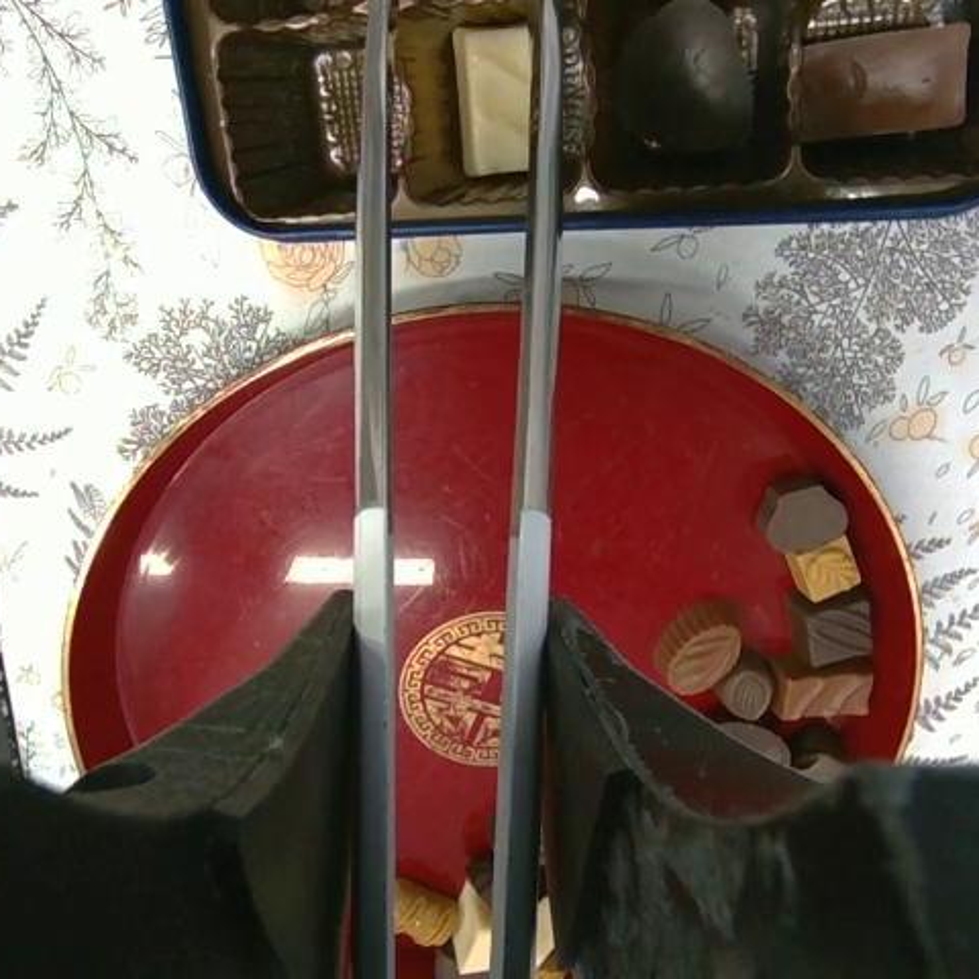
1. If the photo were mistakenly rotated 180 degrees and then flipped left-to-right, which side of centre would the red plate at column 223, row 551 be on, left or right?
Left.
2. If the camera swivels sideways, in which direction, left or right, is the red plate at column 223, row 551 lost before it is ever centred?
Right.
